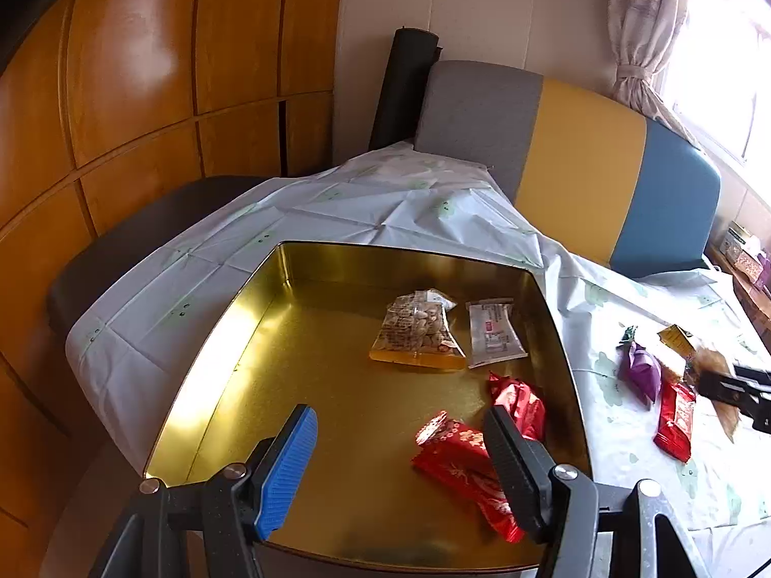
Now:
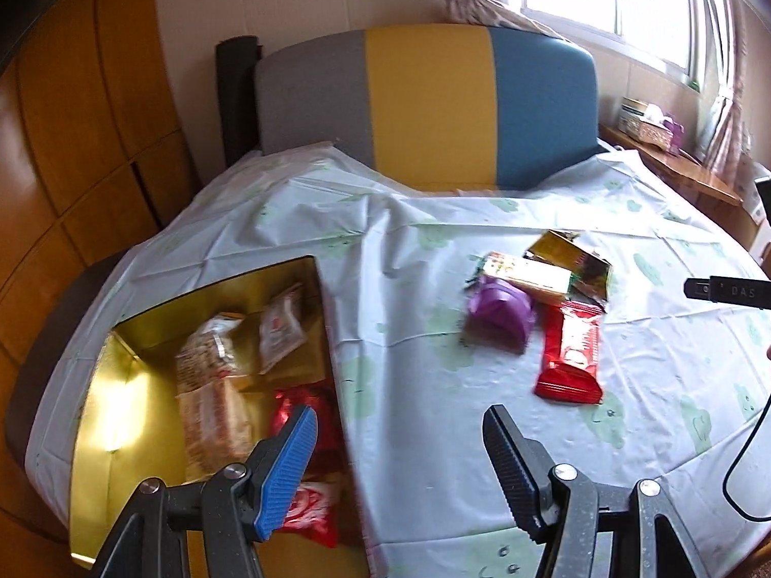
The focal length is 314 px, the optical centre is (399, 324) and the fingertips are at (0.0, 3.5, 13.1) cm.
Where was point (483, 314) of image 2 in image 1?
[634, 371]
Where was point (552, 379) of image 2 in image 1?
[666, 434]
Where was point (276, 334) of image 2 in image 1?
[491, 337]
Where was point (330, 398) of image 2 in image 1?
[552, 401]
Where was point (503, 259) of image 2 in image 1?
[645, 335]
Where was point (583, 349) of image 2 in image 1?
[686, 420]
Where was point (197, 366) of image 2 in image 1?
[412, 329]
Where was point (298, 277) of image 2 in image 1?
[495, 287]
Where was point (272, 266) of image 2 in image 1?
[492, 266]
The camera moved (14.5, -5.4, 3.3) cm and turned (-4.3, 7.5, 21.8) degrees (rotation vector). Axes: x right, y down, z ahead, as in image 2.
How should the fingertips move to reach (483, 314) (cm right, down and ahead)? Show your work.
In image 1: (634, 371)
Lens distortion: too large to triangulate
Depth by eye ≈ 26.8 cm
Right of the camera ≈ 7.4 cm
Down from the camera ≈ -0.9 cm
Offset = (right, down, depth) - fingertips = (7.4, -0.9, 26.8) - (0.0, 3.5, 13.1) = (7.4, -4.4, 13.7) cm
Between the fingers? no
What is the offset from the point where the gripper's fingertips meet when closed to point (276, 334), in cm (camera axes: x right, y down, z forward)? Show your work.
In image 1: (491, 337)
Lens distortion: small
With the camera's turn undone = (491, 337) rotated by (4.3, -7.5, -21.8) degrees = (443, 287)
Disparity in x = 443 - 276 = 167 px
Pixels from centre = 443 - 399 = 44 px
Depth = (focal length * move right - pixels from centre * move ahead) / disparity = (314 * 14.5 - 44 * 3.3) / 167 = (4553 - 145.2) / 167 = 4407.8 / 167 = 26.4 cm
Right of the camera ≈ -10.9 cm
Down from the camera ≈ 0.9 cm
Offset = (right, down, depth) - fingertips = (-10.9, 0.9, 26.4) - (0.0, 3.5, 13.1) = (-10.9, -2.6, 13.3) cm
Between the fingers? no
